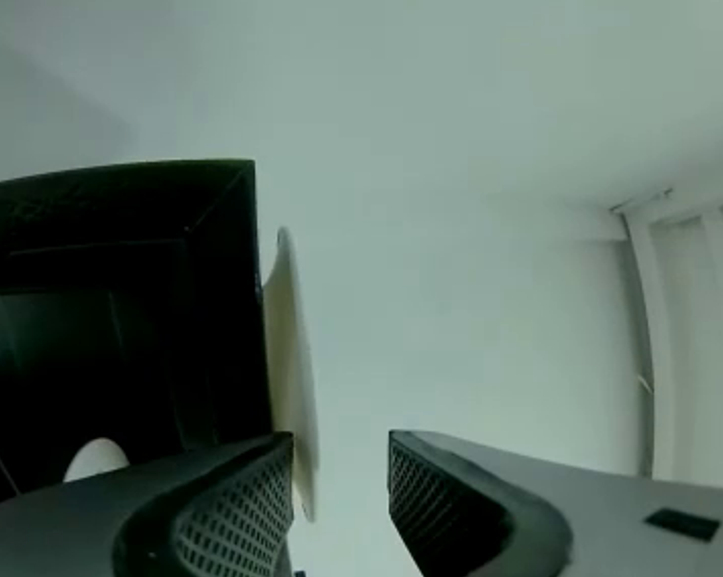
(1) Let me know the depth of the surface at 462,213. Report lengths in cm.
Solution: 100.8
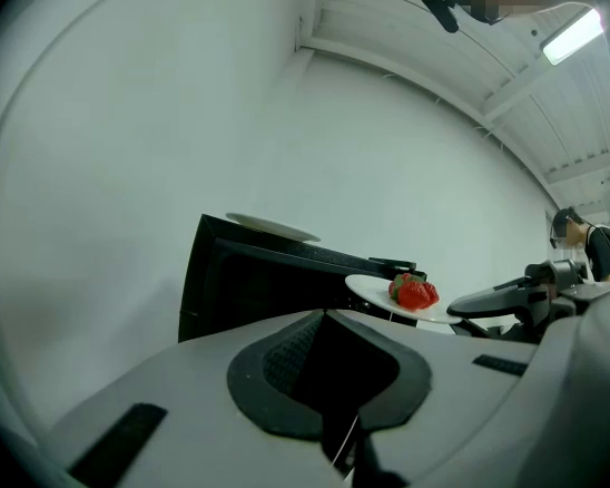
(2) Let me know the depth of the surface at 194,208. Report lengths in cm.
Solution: 65.0
